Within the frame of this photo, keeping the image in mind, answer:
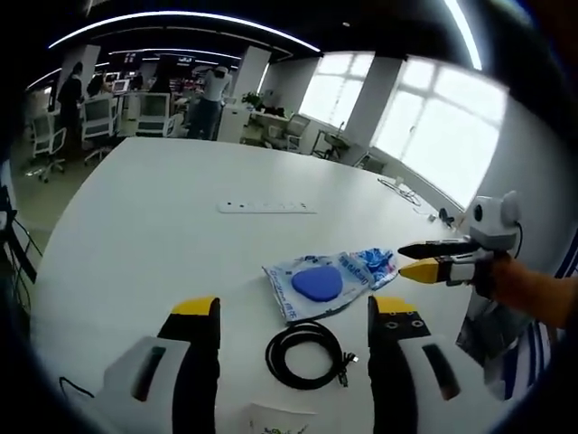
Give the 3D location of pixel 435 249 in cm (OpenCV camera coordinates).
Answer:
(21.5, 5.1, 22.7)

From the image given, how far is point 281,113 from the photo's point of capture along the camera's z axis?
3399mm

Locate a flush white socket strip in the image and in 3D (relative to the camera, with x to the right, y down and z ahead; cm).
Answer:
[266, 207], at (-7.5, -2.1, 51.9)

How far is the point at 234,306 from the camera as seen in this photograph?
0.837ft

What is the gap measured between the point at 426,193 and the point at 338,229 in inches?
83.10

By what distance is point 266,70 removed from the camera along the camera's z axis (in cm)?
561.5

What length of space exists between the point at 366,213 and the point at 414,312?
0.68 metres

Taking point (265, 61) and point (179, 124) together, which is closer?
point (179, 124)

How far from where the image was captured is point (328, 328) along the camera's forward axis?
10.70 inches

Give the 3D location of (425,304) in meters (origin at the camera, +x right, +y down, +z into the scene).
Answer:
(0.354, 0.239, 0.379)

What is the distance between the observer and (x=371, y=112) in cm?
253.3

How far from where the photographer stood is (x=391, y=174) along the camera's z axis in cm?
239.0

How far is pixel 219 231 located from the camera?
380mm

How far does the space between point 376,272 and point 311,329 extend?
246 mm

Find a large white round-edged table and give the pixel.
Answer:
(135,226)

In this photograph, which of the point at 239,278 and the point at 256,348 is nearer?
the point at 256,348

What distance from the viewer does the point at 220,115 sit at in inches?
98.75

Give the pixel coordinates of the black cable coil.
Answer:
[307,354]

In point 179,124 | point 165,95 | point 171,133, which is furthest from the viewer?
point 179,124

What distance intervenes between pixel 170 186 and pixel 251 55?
5.98 m
